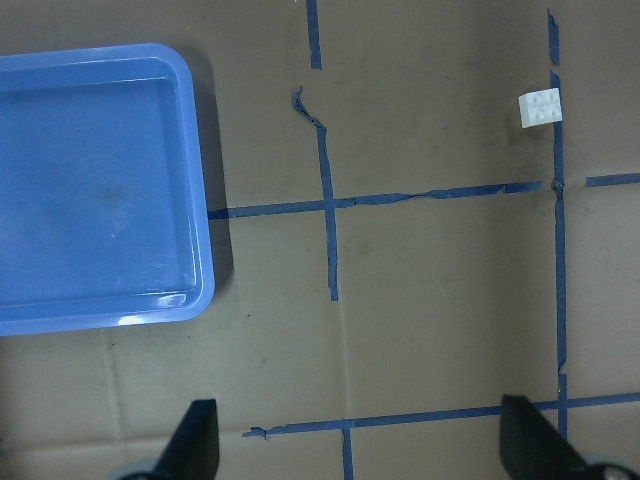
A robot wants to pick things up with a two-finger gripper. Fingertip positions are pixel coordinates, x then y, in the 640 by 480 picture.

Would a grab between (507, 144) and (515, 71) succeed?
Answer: No

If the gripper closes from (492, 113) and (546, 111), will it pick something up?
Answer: No

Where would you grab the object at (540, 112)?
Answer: [[506, 114], [562, 104]]

